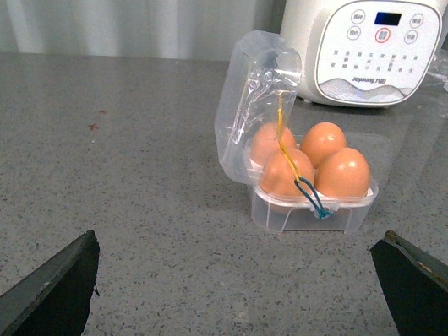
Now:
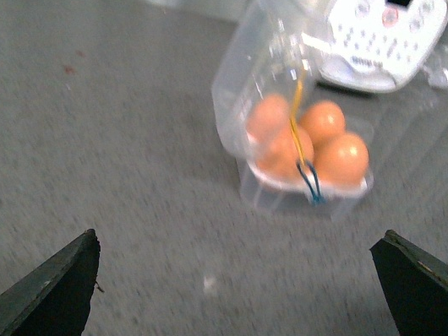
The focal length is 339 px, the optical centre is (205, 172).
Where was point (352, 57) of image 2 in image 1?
[354, 78]
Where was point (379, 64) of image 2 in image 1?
[383, 80]
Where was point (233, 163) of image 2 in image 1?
[244, 191]
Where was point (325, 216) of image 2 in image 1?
[338, 230]
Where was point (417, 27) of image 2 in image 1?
[413, 40]
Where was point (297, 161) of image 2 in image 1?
[295, 179]
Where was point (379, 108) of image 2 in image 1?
[394, 120]
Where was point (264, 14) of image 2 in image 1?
[242, 53]
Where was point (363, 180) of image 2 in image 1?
[368, 190]
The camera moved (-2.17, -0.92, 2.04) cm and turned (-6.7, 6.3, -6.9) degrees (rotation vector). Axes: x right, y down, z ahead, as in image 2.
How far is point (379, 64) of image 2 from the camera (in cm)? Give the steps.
Same point in image 1: (383, 80)
Lens distortion: small
Without the rotation = (383, 80) rotated by (6.7, -6.3, 6.9) degrees = (355, 62)
Shift in x = 355 - 379 = -24 px
Pixels from centre = 355 - 205 = 150 px
Depth = (focal length × move right - pixels from centre × move ahead) / shift = (339 × (-2.17) - 150 × 2.04) / (-24) = (-735.63 - 306) / (-24) = -1041.63 / (-24) = 43.4 cm
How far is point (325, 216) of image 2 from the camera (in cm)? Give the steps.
Same point in image 1: (338, 230)
Lens distortion: small
Without the rotation = (338, 230) rotated by (6.7, -6.3, 6.9) degrees = (290, 201)
Shift in x = 290 - 325 = -35 px
Pixels from centre = 290 - 205 = 85 px
Depth = (focal length × move right - pixels from centre × move ahead) / shift = (339 × (-2.17) - 85 × 2.04) / (-35) = (-735.63 - 173.4) / (-35) = -909.03 / (-35) = 26.0 cm
